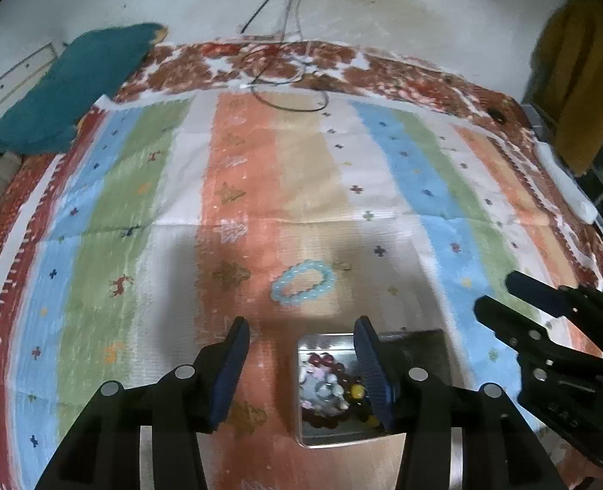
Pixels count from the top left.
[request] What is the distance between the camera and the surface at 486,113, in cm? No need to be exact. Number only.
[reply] 76
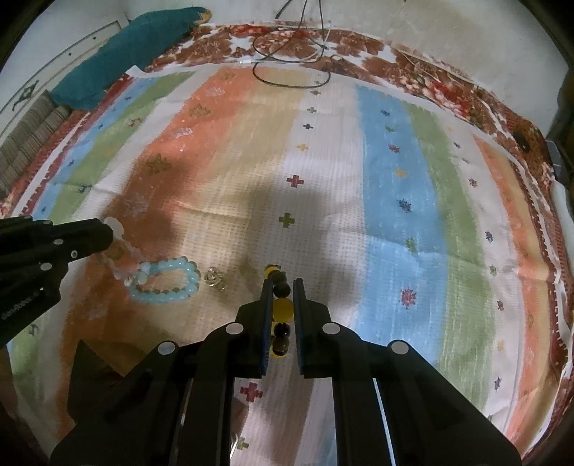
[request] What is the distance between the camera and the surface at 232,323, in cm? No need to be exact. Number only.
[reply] 8
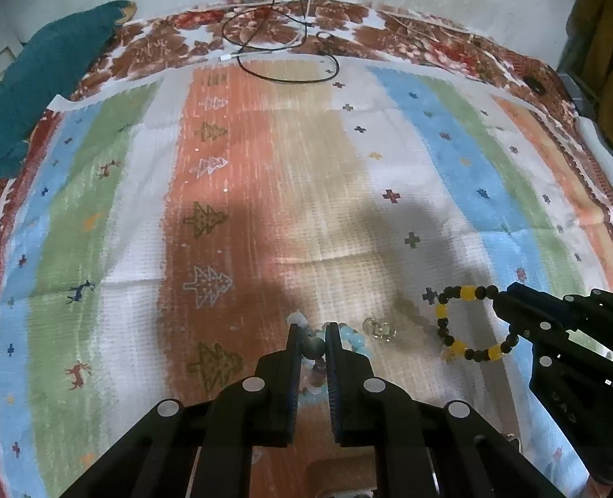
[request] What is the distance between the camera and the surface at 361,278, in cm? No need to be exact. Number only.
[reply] 23
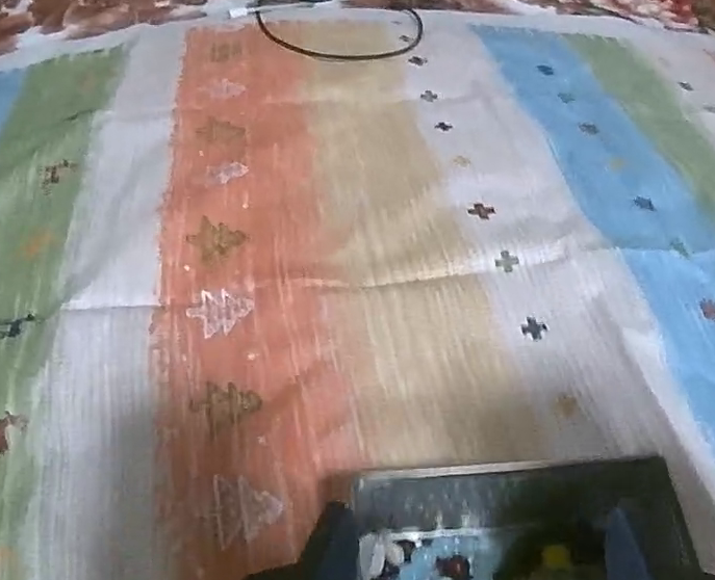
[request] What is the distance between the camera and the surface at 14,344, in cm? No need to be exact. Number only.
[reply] 36
